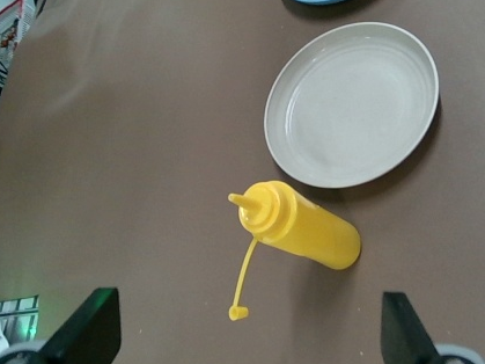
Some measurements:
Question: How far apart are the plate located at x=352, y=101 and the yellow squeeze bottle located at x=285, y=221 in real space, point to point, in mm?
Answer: Roughly 227 millimetres.

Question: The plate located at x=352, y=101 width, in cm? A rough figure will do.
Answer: Roughly 20 centimetres.

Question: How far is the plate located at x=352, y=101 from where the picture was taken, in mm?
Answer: Roughly 500 millimetres.

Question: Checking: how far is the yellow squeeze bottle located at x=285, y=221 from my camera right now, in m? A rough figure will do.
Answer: Roughly 0.31 metres.

